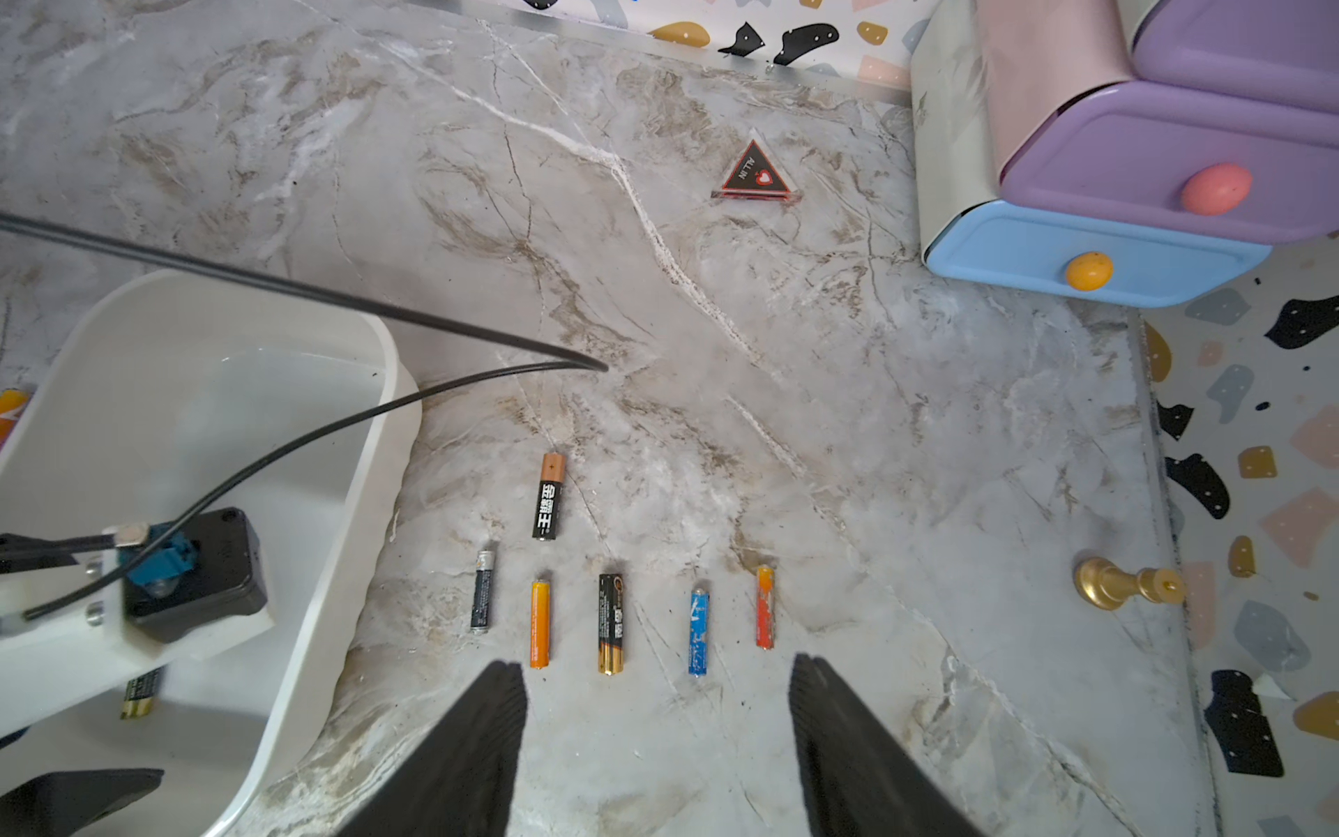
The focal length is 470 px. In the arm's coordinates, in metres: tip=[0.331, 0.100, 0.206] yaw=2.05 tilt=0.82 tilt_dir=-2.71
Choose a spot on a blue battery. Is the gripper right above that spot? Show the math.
Blue battery: pixel (699, 608)
Going straight down, the gripper lands at: (644, 629)
Error right in the picture: about 0.031 m
Error up in the picture: about 0.011 m
Picture right, in the arm's axes = (cos(yaw), sin(yaw)) = (cos(2.05), sin(2.05)) = (-0.461, 0.887)
Picture up, in the arm's axes = (-sin(yaw), cos(yaw)) = (-0.887, -0.461)
Move = error right * picture right + error up * picture up = 0.031 * (-0.461, 0.887) + 0.011 * (-0.887, -0.461) = (-0.024, 0.022) m
Goal = tip + move = (0.331, 0.100) + (-0.024, 0.022) = (0.307, 0.122) m
Length of the move = sqrt((-0.024)^2 + 0.022^2) = 0.033 m
Lined up (within 0.02 m)? 0.033 >= 0.02, so no
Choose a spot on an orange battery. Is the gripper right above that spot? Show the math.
Orange battery: pixel (541, 585)
Going straight down, the gripper lands at: (644, 629)
Error right in the picture: about -0.060 m
Error up in the picture: about 0.021 m
Picture right, in the arm's axes = (cos(yaw), sin(yaw)) = (cos(2.05), sin(2.05)) = (-0.461, 0.887)
Picture up, in the arm's axes = (-sin(yaw), cos(yaw)) = (-0.887, -0.461)
Move = error right * picture right + error up * picture up = -0.060 * (-0.461, 0.887) + 0.021 * (-0.887, -0.461) = (0.009, -0.063) m
Goal = tip + move = (0.331, 0.100) + (0.009, -0.063) = (0.340, 0.037) m
Length of the move = sqrt(0.009^2 + (-0.063)^2) = 0.064 m
Lined up (within 0.02 m)? 0.064 >= 0.02, so no
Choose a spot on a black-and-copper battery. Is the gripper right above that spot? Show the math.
Black-and-copper battery: pixel (611, 582)
Going straight down, the gripper lands at: (644, 629)
Error right in the picture: about -0.021 m
Error up in the picture: about 0.023 m
Picture right, in the arm's axes = (cos(yaw), sin(yaw)) = (cos(2.05), sin(2.05)) = (-0.461, 0.887)
Picture up, in the arm's axes = (-sin(yaw), cos(yaw)) = (-0.887, -0.461)
Move = error right * picture right + error up * picture up = -0.021 * (-0.461, 0.887) + 0.023 * (-0.887, -0.461) = (-0.011, -0.029) m
Goal = tip + move = (0.331, 0.100) + (-0.011, -0.029) = (0.320, 0.071) m
Length of the move = sqrt((-0.011)^2 + (-0.029)^2) = 0.031 m
Lined up (within 0.02 m)? 0.031 >= 0.02, so no
